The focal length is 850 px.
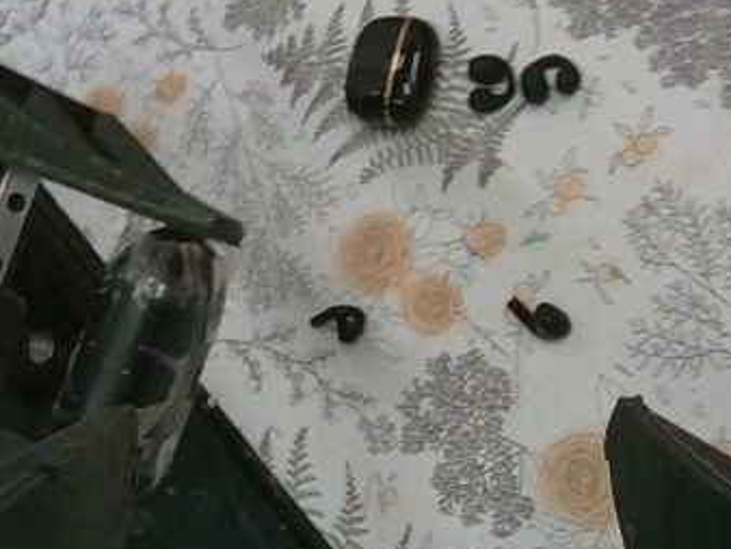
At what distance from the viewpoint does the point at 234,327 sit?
446mm

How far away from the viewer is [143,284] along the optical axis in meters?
0.187

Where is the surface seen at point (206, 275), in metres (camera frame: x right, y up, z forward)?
(-0.036, 0.000, 0.194)

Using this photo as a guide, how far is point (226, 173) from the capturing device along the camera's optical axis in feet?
1.543

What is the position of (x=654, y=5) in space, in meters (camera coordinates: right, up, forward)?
(0.128, 0.119, 0.380)

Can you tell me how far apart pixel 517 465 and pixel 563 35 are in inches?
7.78

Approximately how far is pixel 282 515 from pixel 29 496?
325 mm

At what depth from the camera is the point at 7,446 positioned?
0.221 metres

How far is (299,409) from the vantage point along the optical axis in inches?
16.45

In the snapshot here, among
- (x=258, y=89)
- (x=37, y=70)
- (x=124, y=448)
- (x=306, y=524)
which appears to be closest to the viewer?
(x=124, y=448)

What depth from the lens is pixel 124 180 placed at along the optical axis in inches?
7.85

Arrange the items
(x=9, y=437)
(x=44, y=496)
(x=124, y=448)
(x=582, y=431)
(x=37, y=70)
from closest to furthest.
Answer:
(x=44, y=496) < (x=124, y=448) < (x=9, y=437) < (x=582, y=431) < (x=37, y=70)

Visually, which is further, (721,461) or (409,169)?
(409,169)

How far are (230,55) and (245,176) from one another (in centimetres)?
7.5

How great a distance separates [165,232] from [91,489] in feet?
0.282

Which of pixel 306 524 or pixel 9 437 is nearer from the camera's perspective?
pixel 9 437

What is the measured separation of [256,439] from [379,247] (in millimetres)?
114

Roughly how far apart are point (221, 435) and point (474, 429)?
0.139 m

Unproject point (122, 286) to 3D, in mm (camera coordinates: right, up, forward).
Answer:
(-54, -3, 189)

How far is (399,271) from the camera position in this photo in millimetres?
410

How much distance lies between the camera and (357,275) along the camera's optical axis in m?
0.419

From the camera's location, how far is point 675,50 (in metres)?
0.370

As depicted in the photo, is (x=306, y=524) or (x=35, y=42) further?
(x=35, y=42)
